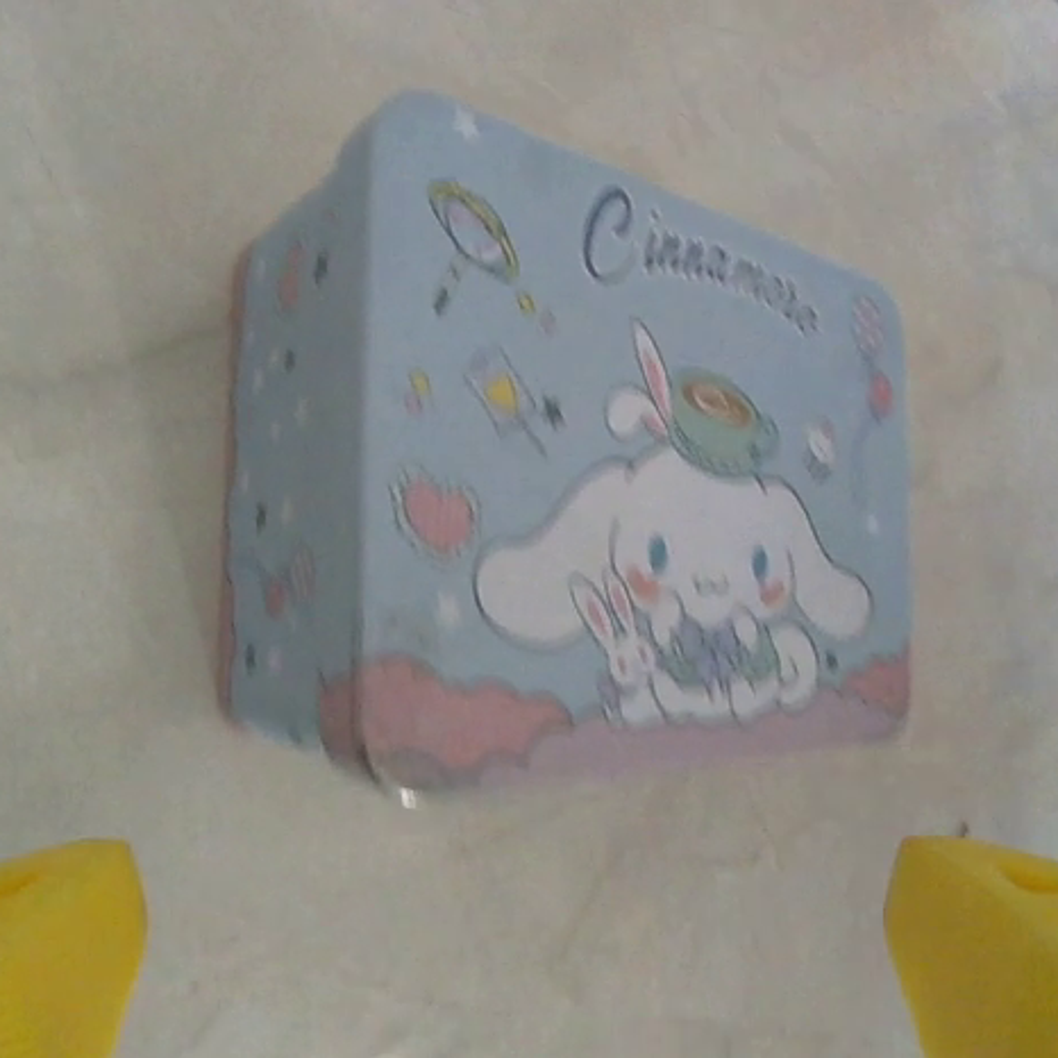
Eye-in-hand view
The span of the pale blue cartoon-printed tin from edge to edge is 125 millimetres.
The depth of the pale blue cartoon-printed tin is 179 millimetres.
